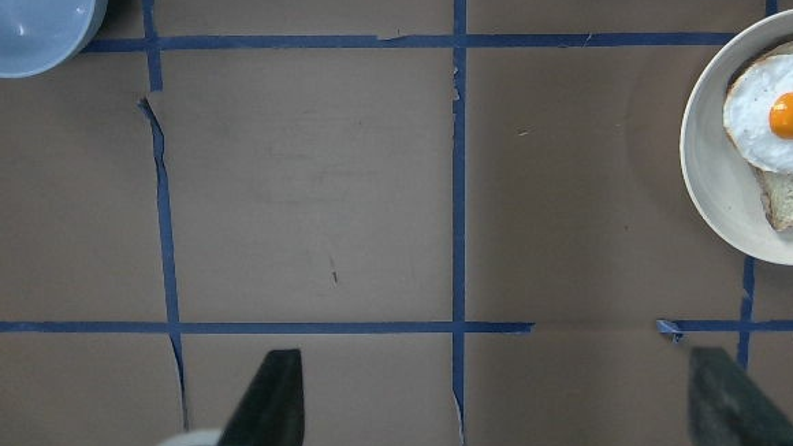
To line up with the gripper, the egg-topped slice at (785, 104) must be moved to the left in this image.
The correct sideways move for the gripper to avoid the plate at (718, 177) is to the left.
For the plate at (718, 177) versus the egg-topped slice in the camera frame, the vertical direction is down.
